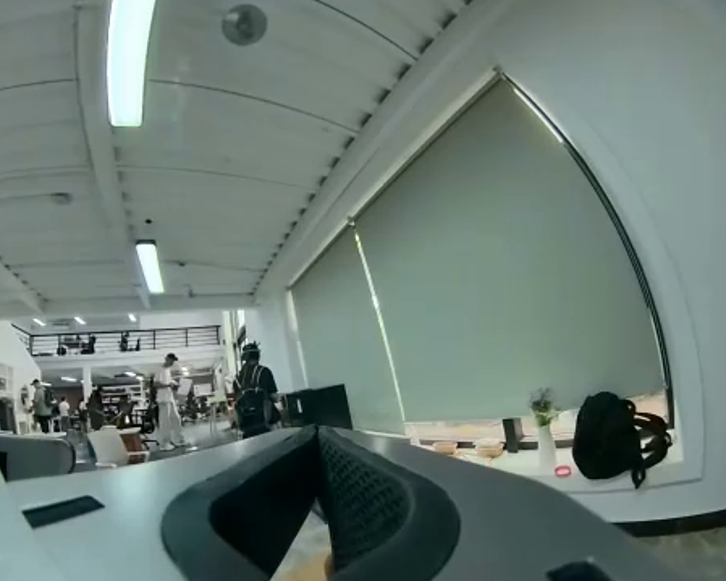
[request] Please report the distance between the lens and the point at x=330, y=392. I need it in metres. Leave out the unit.
[reply] 1.79
[request] Please report the distance between the lens and the point at x=186, y=201. I need it in metres. Leave out the unit.
[reply] 1.80
[request] Please report the distance between the lens and the point at x=215, y=364. I need it in metres. Leave out the unit.
[reply] 4.43
[request] Please report the distance between the lens and the point at x=351, y=235. I need it in metres. Leave out the unit.
[reply] 2.42
[request] Please report the distance between the lens and the point at x=319, y=83. I need it in metres. Leave out the unit.
[reply] 1.35
